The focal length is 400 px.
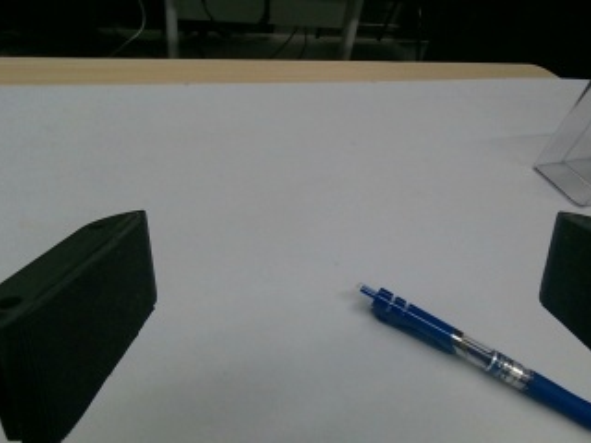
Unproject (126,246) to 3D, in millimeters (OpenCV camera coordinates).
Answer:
(-32, 5, 78)

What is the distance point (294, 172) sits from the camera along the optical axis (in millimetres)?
304

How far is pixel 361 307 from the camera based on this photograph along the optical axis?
0.225 metres

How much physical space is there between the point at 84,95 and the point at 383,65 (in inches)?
14.41

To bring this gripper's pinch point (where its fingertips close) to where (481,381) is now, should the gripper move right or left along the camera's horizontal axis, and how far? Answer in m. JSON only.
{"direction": "right", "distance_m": 0.079}

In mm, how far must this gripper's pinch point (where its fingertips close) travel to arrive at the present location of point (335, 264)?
134

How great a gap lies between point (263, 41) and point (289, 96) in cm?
190.5

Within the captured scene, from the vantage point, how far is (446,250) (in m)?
0.267

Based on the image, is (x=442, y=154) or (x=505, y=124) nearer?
(x=442, y=154)

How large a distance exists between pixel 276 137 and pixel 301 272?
0.460 feet

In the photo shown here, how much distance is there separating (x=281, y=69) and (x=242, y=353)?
1.208 ft

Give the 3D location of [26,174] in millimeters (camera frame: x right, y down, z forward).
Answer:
(-169, -30, 263)

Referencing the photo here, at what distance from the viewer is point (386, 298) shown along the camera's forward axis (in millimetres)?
215

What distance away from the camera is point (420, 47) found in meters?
2.167

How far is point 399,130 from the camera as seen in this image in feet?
1.233

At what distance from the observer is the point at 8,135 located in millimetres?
287

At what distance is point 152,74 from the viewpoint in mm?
412

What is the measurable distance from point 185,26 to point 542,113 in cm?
186.3

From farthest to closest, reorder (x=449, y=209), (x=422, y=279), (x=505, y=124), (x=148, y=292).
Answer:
(x=505, y=124) > (x=449, y=209) > (x=422, y=279) > (x=148, y=292)

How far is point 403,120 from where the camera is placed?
15.31 inches

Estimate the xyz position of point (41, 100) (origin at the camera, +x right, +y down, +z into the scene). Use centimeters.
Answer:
(-19.7, -9.4, 32.4)

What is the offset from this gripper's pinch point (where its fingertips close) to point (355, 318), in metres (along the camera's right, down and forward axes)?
(0.016, 0.046, 0.107)

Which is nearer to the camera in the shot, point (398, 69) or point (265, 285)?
point (265, 285)

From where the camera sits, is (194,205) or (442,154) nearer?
(194,205)

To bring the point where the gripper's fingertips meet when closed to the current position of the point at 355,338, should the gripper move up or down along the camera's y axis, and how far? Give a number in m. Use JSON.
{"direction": "down", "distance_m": 0.055}

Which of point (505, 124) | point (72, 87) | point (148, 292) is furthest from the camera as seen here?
point (505, 124)

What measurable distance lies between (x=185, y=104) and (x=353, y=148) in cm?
14.9
